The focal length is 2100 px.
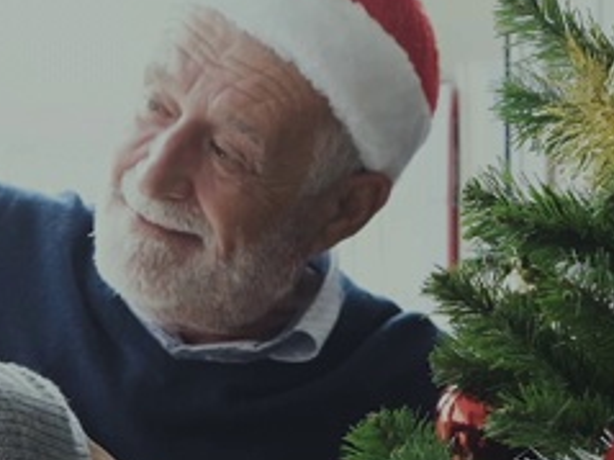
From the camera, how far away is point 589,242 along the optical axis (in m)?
1.11

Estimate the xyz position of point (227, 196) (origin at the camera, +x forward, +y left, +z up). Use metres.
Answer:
(1.71, 0.07, 0.03)

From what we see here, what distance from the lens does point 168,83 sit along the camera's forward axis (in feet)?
5.68

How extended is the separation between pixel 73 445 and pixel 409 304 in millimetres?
1307

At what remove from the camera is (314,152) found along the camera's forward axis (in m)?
1.77

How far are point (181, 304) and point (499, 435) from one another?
658 mm

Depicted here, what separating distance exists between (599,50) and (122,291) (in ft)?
1.99

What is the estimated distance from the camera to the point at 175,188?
1.70 m

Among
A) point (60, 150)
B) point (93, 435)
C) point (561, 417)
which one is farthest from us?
point (60, 150)

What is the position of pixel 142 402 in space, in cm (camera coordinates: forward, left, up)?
(170, 13, -14)

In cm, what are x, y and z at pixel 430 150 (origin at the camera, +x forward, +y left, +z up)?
(224, -13, 8)

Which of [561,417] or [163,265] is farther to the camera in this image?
[163,265]

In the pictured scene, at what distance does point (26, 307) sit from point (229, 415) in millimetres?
201

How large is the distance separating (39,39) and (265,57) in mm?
524

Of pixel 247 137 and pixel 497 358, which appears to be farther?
pixel 247 137

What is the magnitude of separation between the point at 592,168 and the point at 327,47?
598 millimetres

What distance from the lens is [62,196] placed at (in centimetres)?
185

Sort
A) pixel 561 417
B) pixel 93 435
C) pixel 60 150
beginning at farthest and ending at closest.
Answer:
1. pixel 60 150
2. pixel 93 435
3. pixel 561 417

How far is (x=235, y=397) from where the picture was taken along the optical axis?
5.63 feet

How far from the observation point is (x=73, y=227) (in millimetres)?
1801

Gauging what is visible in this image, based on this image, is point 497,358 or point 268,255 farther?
point 268,255

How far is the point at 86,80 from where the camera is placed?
224 cm

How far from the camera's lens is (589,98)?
3.85 feet
